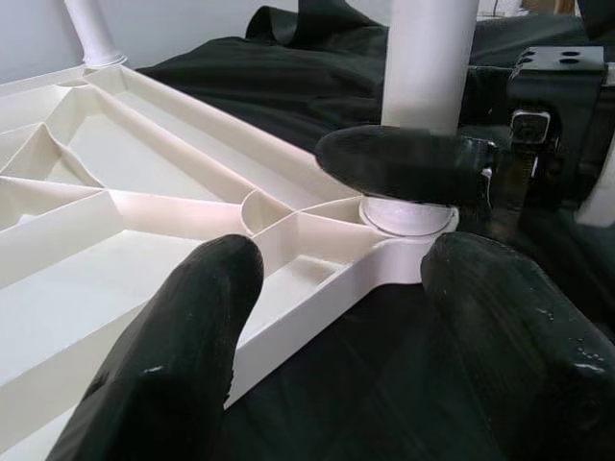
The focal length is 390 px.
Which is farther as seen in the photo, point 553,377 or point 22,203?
point 22,203

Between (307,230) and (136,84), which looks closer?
(307,230)

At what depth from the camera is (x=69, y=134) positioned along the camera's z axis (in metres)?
0.28

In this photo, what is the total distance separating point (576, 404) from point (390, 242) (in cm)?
9.2

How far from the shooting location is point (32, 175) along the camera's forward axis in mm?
214

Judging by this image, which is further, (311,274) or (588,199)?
(311,274)

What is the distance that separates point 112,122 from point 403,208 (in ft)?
0.81

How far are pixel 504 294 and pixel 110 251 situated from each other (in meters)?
0.17

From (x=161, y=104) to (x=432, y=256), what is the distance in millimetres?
280

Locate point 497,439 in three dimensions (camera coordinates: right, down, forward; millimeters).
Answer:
(32, 36, 69)

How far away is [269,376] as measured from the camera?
127 mm

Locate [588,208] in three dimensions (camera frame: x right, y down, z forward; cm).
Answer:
(8.1, -0.7, 11.7)

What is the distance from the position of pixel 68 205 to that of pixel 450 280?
156mm

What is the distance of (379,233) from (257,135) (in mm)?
112

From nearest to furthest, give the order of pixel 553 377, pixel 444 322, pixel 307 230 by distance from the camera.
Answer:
1. pixel 553 377
2. pixel 444 322
3. pixel 307 230

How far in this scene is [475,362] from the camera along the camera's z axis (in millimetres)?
73

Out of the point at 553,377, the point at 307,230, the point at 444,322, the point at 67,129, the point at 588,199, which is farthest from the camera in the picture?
the point at 67,129

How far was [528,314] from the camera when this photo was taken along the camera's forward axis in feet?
0.20

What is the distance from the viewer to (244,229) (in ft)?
0.52

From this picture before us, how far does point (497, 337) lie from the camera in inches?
2.64

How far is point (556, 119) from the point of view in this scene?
116 mm

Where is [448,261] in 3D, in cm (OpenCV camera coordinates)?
(2.9, 0.7, 8.6)

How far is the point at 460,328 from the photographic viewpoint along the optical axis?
3.06 inches
